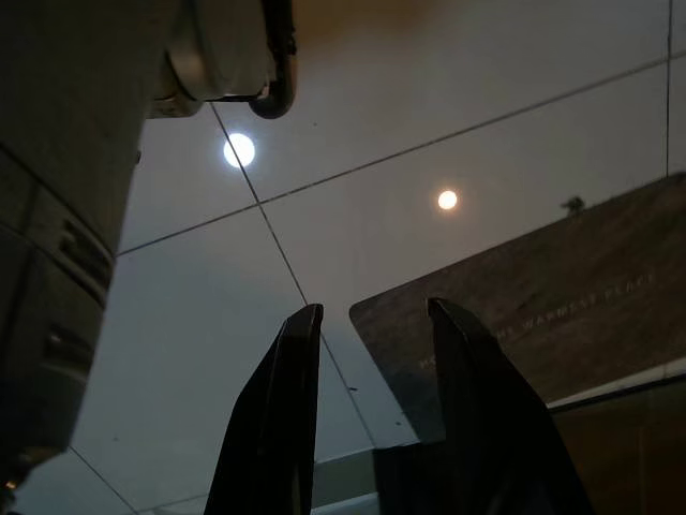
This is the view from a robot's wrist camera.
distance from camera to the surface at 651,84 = 22.2 inches
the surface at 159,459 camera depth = 33.9 inches
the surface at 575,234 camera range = 26.0 inches
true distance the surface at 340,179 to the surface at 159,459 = 26.8 inches
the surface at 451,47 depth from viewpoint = 20.9 inches
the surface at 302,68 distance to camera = 21.1 inches
